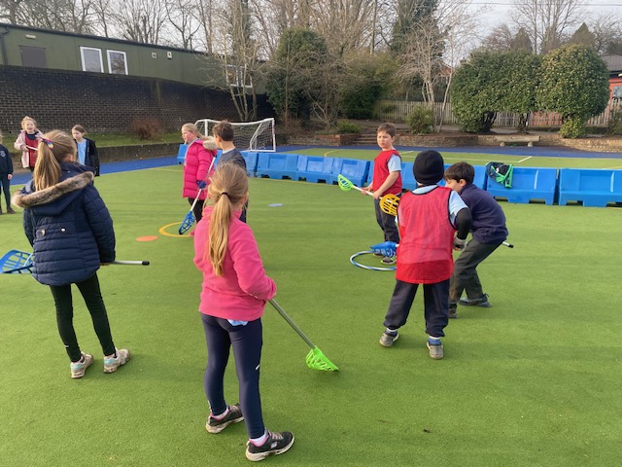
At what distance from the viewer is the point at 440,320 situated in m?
3.66

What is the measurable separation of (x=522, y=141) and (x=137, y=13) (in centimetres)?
3337

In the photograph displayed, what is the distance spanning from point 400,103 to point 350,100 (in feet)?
13.1

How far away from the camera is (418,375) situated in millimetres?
3455

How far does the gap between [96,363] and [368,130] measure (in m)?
27.3

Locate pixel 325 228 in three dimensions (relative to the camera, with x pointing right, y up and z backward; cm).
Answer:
(25, 10, -796)

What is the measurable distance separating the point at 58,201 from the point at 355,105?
103 ft

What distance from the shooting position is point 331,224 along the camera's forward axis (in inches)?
324

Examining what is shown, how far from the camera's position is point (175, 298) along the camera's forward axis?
496 centimetres

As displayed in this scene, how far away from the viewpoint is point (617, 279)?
5344 millimetres

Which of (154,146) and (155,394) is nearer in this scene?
(155,394)

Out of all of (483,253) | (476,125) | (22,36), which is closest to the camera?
(483,253)

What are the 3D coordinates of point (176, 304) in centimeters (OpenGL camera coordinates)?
(-146, -76, -481)

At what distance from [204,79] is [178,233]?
2326cm

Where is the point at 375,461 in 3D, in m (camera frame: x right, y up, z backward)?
(0.38, -1.34, -2.60)

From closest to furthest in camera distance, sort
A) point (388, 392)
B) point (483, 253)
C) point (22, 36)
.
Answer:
point (388, 392), point (483, 253), point (22, 36)

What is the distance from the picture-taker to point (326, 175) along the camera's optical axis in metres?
13.1

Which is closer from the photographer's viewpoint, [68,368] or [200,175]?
[68,368]

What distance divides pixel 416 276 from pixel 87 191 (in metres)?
2.53

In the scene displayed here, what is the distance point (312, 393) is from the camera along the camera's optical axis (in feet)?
10.6

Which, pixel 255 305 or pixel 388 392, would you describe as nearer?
pixel 255 305

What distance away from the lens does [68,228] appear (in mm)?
3066

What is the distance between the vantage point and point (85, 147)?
8359 mm
